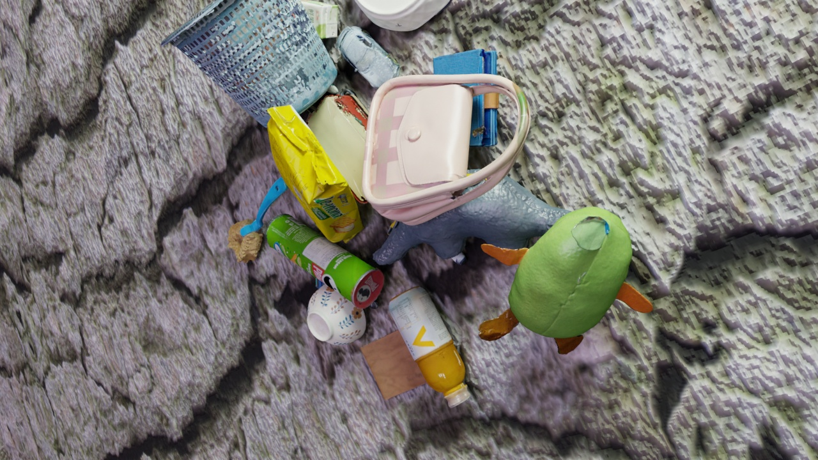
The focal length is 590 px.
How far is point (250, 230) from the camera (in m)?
1.070
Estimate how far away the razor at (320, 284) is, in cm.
102.7
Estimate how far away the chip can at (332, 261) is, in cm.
100.9
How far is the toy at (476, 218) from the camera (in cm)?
82.3
